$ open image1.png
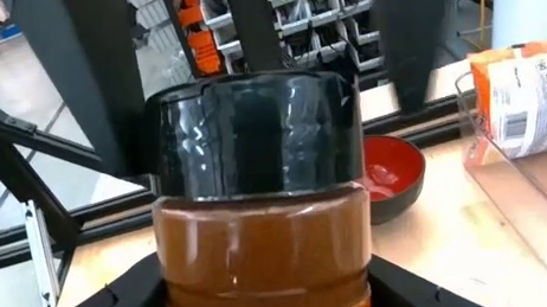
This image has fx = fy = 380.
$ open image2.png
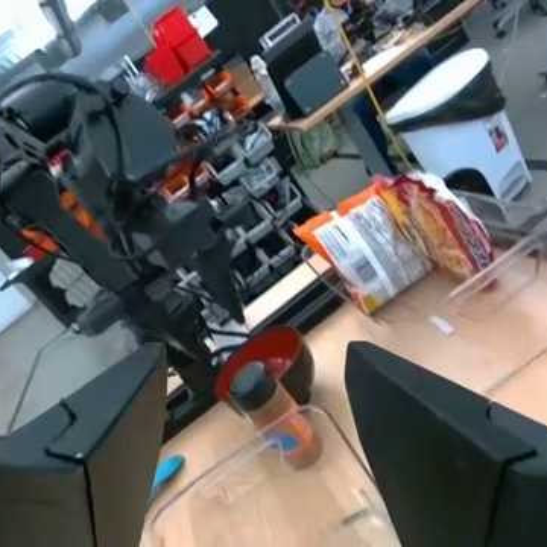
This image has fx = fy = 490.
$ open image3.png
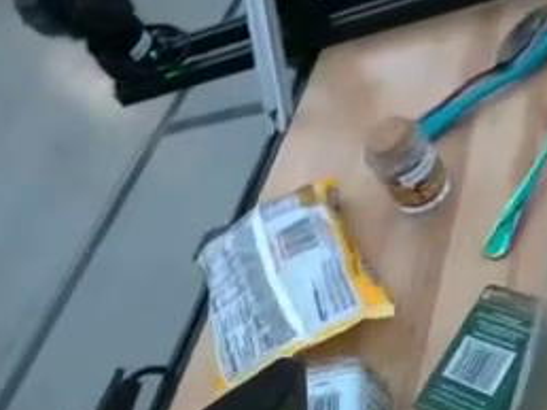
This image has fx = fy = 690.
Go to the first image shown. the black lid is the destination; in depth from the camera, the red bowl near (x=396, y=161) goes closer
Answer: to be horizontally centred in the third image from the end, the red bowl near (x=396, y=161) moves left.
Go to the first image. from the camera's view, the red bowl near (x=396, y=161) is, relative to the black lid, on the right.
